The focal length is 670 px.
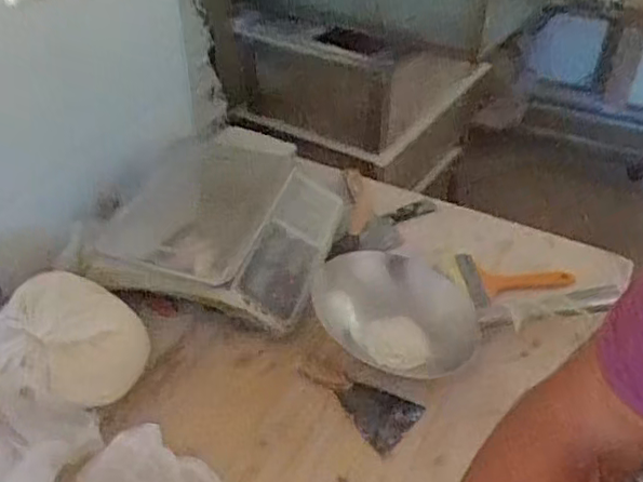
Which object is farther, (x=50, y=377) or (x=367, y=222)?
(x=367, y=222)

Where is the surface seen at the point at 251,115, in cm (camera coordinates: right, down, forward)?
(-18.9, -33.8, 178.1)

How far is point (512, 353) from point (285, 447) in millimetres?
335

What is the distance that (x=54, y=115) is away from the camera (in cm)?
101.9

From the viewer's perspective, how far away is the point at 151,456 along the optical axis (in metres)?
0.778

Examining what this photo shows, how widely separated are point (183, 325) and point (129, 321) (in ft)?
0.245

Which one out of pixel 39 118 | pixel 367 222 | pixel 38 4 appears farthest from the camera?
pixel 367 222

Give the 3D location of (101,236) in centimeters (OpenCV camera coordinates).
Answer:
(-38.7, -0.9, 115.0)

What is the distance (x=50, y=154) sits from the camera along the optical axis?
1063mm

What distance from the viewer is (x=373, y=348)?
92.0cm

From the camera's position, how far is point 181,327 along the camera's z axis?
0.927 meters

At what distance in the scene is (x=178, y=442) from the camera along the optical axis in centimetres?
80.6

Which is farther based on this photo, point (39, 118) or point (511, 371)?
point (39, 118)

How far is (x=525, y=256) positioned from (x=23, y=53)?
0.810 m

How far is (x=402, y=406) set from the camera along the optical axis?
0.878m

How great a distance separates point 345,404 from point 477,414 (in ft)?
0.557

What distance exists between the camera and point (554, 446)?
1.436 ft

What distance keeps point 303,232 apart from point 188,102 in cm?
39.4

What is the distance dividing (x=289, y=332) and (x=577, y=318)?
1.310 ft

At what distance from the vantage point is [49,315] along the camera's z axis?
830 mm

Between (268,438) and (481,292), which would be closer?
(268,438)

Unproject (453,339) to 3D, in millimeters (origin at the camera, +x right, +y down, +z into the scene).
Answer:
(181, 136, 931)

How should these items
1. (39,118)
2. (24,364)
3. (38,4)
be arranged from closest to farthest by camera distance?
(24,364) < (38,4) < (39,118)
